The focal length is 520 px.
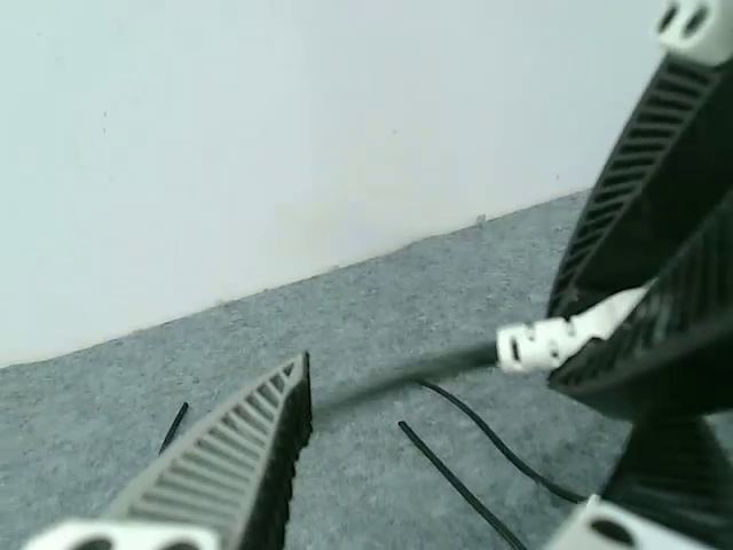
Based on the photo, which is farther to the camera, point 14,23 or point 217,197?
point 217,197

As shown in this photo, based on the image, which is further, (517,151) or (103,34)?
(517,151)

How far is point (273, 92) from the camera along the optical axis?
44.6 centimetres

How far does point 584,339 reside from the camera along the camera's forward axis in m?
0.108

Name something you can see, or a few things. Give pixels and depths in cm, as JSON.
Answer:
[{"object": "pale wall", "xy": [288, 139], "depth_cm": 46.8}]

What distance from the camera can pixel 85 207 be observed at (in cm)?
41.9

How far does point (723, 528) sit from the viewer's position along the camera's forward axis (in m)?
0.071

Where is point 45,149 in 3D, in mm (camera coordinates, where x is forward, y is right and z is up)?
(391, -241, 95)

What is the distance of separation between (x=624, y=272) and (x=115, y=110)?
40.3 cm

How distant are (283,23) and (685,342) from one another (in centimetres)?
43.1

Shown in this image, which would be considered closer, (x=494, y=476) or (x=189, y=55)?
(x=494, y=476)

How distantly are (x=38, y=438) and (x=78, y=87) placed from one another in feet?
0.840

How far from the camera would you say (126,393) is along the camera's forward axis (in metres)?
0.399

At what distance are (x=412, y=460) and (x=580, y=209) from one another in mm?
411

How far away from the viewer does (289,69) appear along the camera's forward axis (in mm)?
444

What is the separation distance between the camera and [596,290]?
0.112 metres

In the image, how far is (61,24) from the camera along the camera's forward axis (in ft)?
1.195

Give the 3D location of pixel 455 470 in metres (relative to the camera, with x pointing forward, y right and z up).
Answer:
(0.300, 0.053, -0.113)
